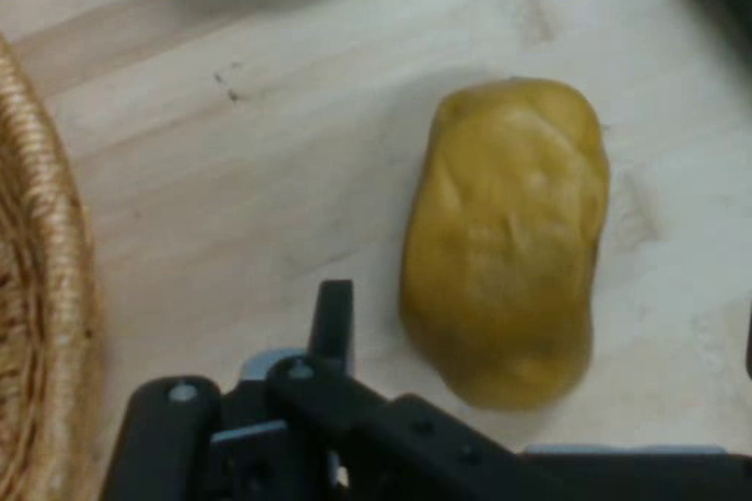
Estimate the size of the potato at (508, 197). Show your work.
Physical span ≈ 8.9 cm
Endpoints: (484, 406), (523, 79)
Span in pixels = √((523 - 484)² + (406 - 79)²) = 329 px
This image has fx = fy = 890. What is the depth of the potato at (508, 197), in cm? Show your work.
Depth = focal length × physical span / span in pixels = 890 × 8.9 / 329 = 24.1 cm
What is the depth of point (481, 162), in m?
0.23
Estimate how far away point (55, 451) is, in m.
0.20
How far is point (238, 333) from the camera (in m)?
0.28
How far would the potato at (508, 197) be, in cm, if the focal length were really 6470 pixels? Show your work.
Depth = focal length × physical span / span in pixels = 6470 × 8.9 / 329 = 175.0 cm
